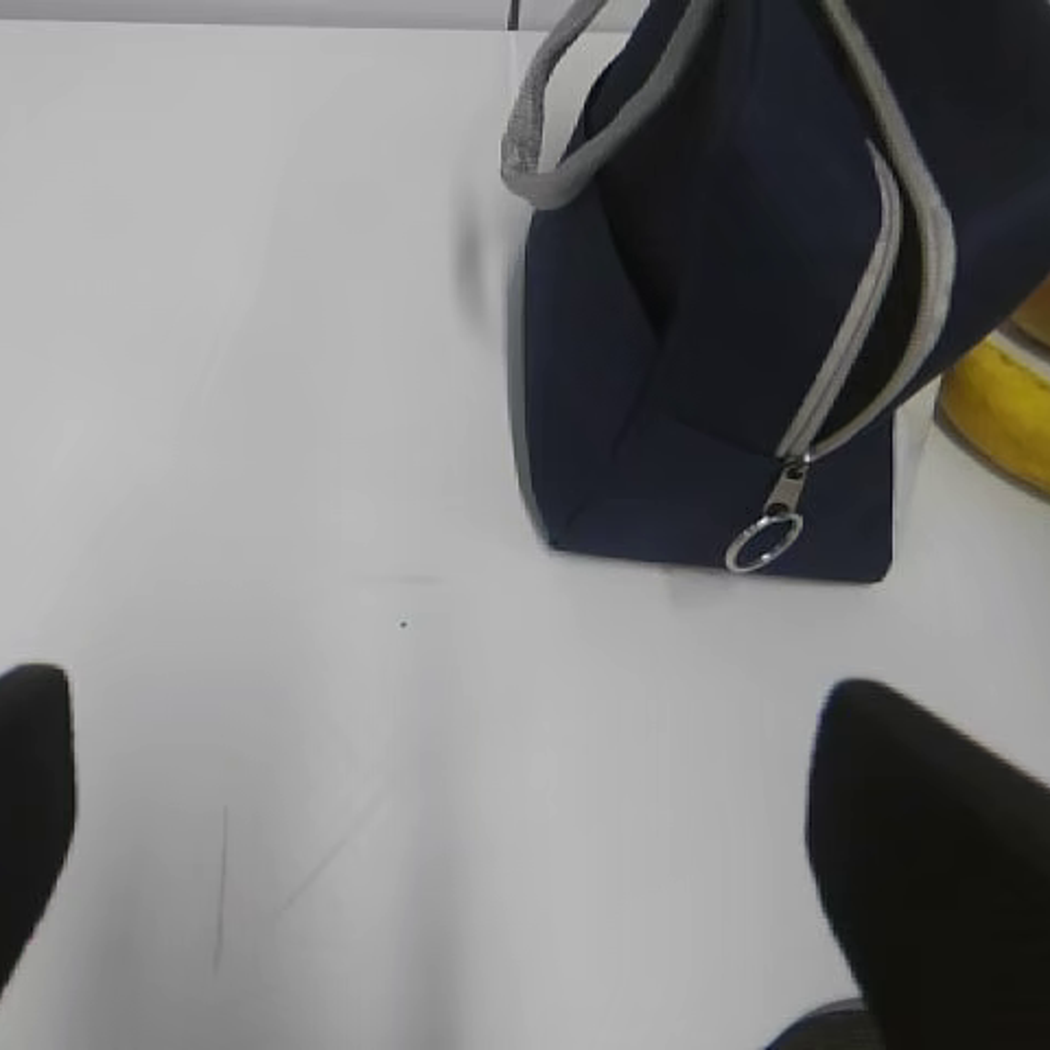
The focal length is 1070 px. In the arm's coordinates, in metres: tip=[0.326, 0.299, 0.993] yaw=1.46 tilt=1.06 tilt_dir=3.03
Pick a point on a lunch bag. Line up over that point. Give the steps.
Lunch bag: at (760, 285)
Going straight down, the gripper lands: below the picture
Gap right in the picture ≈ 0.091 m
Gap up in the picture ≈ 0.190 m
Picture right, in the arm's axes = (cos(yaw), sin(yaw)) = (cos(1.46), sin(1.46)) = (0.111, 0.994)
Picture up, in the arm's axes = (-sin(yaw), cos(yaw)) = (-0.994, 0.111)
Move = gap right × picture right + gap up × picture up = 0.091 × (0.111, 0.994) + 0.190 × (-0.994, 0.111) = (-0.179, 0.112) m
Target = tip + move = (0.326, 0.299) + (-0.179, 0.112) = (0.147, 0.411) m
Length of the move = √((-0.179)² + 0.112²) = 0.211 m
Lined up to begin with (within 0.02 m)? 0.211 ≥ 0.02, so no
